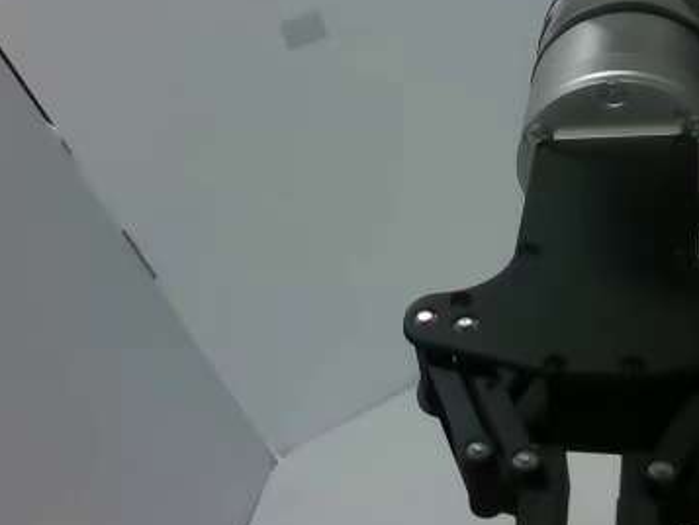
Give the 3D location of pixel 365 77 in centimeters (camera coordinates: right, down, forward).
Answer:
(1.1, -12.6, 80.8)

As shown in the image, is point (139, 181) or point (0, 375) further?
point (139, 181)

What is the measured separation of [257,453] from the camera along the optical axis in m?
0.887

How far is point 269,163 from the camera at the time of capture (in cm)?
83.7

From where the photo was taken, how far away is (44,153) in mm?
813

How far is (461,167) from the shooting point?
2.690 feet

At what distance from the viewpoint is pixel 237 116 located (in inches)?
32.58

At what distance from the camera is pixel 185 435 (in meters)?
0.808

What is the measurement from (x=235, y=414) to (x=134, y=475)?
0.163m

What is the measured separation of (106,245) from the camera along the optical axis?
830 mm

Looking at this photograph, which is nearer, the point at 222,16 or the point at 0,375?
the point at 0,375

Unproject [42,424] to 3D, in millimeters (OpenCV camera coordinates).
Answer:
(-174, 92, 671)

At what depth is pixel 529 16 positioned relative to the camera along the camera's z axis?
78.1 centimetres

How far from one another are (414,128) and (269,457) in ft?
0.893

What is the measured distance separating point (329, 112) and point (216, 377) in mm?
218

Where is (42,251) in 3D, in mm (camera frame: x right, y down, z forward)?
(-197, -7, 755)

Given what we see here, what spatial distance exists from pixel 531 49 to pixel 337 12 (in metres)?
0.130

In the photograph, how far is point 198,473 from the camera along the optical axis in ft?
2.630

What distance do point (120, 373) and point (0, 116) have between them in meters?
0.191

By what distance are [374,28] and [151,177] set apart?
0.634ft

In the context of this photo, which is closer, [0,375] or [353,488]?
[0,375]
